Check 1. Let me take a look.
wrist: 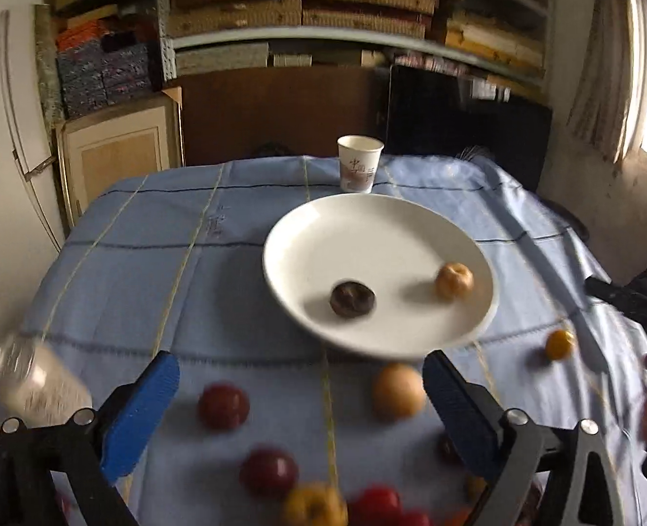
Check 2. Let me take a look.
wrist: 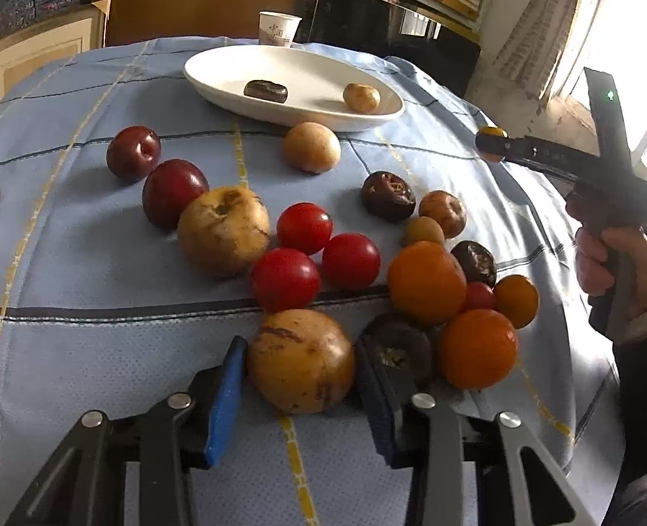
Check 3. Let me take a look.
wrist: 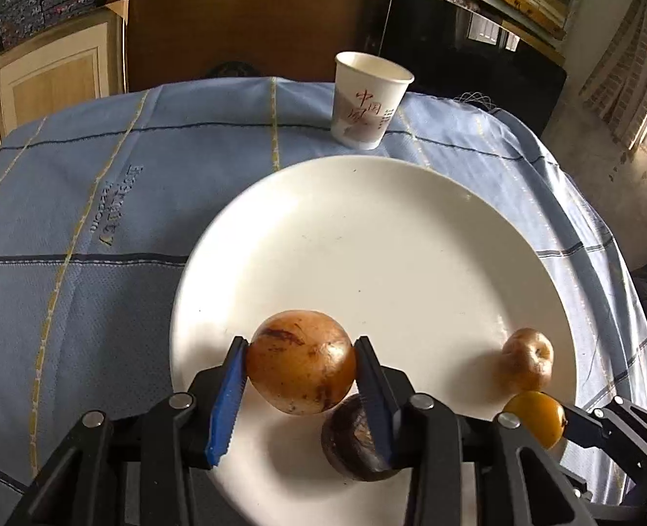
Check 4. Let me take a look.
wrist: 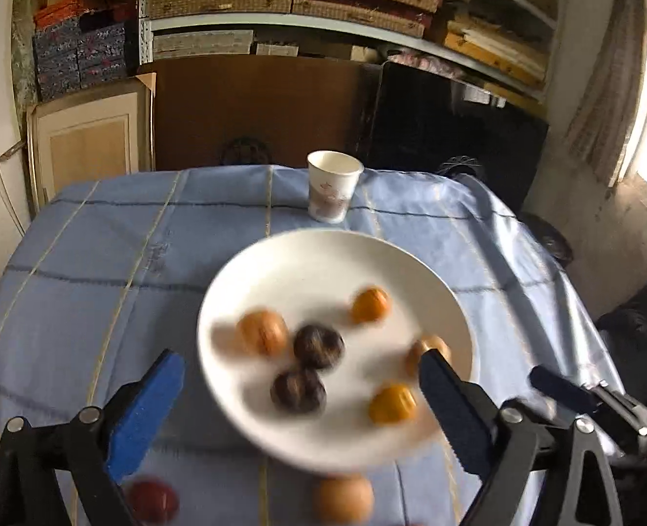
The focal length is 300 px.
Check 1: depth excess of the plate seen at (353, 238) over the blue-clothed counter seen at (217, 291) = 8 cm
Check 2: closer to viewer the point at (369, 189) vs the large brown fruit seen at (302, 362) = the large brown fruit seen at (302, 362)
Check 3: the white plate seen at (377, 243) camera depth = 20 cm
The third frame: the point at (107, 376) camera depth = 12 cm
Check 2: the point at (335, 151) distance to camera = 22 cm
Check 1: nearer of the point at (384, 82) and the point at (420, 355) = the point at (420, 355)
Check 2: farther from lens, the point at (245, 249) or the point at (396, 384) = the point at (245, 249)
